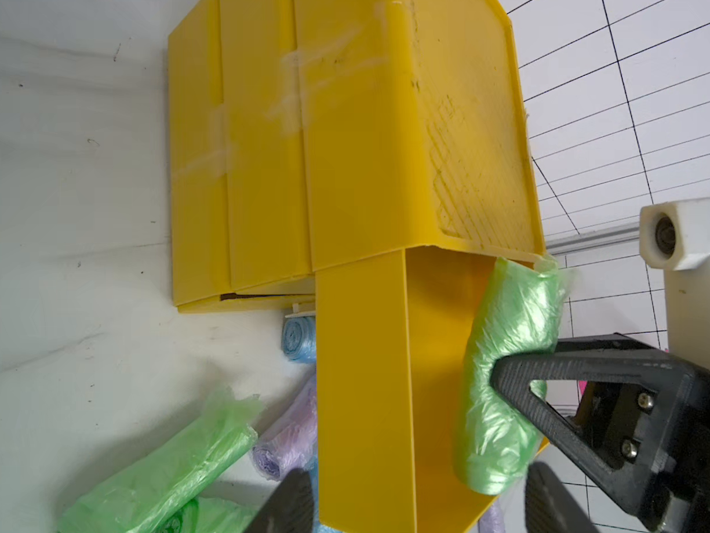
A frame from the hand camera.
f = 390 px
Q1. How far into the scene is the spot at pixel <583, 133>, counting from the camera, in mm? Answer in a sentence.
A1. From the lens, the spot at pixel <583, 133> is about 576 mm away.

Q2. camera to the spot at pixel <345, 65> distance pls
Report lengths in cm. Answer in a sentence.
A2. The distance from the camera to the spot at pixel <345, 65> is 19.1 cm.

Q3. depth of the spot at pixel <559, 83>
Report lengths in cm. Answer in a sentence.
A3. The z-distance from the camera to the spot at pixel <559, 83> is 50.3 cm.

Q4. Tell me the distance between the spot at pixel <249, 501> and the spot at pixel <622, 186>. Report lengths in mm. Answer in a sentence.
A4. The segment joining the spot at pixel <249, 501> and the spot at pixel <622, 186> has a length of 747 mm.

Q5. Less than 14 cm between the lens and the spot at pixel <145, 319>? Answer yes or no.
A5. no

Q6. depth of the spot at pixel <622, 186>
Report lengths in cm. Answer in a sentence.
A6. Relative to the camera, the spot at pixel <622, 186> sits at a depth of 66.9 cm.

